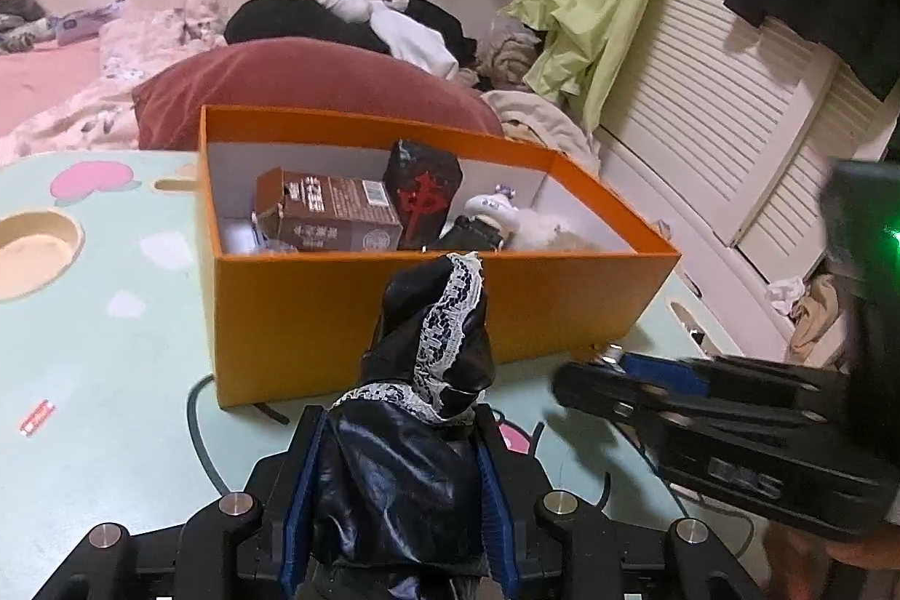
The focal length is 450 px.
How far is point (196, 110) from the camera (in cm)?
29.0
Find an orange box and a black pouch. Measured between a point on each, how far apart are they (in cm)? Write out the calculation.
Orange box: at (289, 322), depth ≈ 13.4 cm
Black pouch: at (398, 552), depth ≈ 7.8 cm
Difference across the image ≈ 5.4 cm
Depth difference = 13.4 - 7.8 = 5.6 cm
Distance = sqrt(difference across the image^2 + depth difference^2) = sqrt(5.4^2 + 5.6^2) = 7.8 cm
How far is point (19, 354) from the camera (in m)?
0.133
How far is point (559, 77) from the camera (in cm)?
94.5
